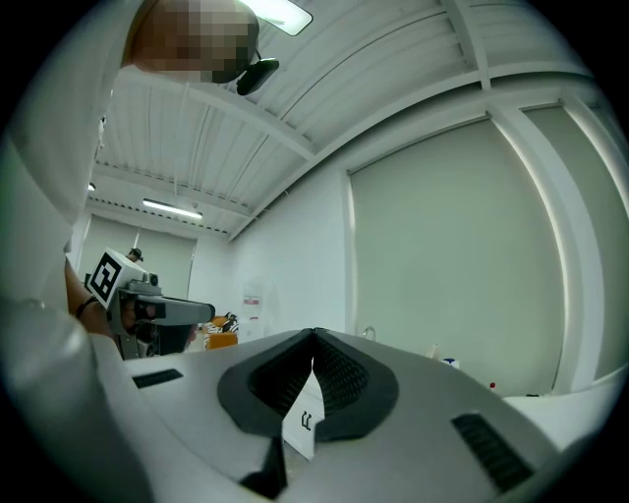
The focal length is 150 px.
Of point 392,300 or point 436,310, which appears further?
point 392,300

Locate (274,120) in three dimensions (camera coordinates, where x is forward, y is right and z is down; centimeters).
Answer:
(118.6, -41.2, -135.5)

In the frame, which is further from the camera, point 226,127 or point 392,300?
point 226,127

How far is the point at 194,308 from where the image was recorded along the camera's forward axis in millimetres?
159

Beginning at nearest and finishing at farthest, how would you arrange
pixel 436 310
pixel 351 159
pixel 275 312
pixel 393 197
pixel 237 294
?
pixel 436 310
pixel 393 197
pixel 351 159
pixel 275 312
pixel 237 294

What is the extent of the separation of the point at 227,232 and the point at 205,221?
0.792m

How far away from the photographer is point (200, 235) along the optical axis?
359.3cm

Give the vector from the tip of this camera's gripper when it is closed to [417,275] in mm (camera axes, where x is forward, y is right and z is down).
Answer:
(810, 725, 106)

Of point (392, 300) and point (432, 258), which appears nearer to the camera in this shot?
point (432, 258)

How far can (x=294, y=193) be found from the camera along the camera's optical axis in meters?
2.125

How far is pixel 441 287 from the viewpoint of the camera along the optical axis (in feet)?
2.556

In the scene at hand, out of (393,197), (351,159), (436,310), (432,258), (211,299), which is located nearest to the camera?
(436,310)

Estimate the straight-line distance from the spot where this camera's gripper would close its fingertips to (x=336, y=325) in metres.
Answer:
1.133

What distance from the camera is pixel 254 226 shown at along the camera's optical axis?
307.9cm

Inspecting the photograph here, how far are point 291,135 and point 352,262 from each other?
4.759 ft

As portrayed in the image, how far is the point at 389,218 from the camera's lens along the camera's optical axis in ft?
3.821

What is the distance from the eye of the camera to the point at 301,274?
5.116ft

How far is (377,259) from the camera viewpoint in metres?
1.163

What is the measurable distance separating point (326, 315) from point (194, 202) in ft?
11.099

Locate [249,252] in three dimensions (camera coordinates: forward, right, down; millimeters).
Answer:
(2906, -1358, 2)

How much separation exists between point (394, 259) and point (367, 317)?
509mm

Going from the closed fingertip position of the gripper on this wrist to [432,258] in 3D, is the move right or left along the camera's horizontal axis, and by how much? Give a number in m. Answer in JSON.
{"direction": "right", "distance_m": 0.815}

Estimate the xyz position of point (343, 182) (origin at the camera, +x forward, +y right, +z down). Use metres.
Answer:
(1.471, 0.302, -0.751)

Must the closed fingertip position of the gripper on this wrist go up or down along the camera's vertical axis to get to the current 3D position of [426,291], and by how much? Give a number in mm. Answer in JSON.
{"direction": "down", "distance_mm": 206}

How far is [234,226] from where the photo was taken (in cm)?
376.6

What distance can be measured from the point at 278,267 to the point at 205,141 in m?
1.939

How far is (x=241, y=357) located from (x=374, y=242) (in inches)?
50.52
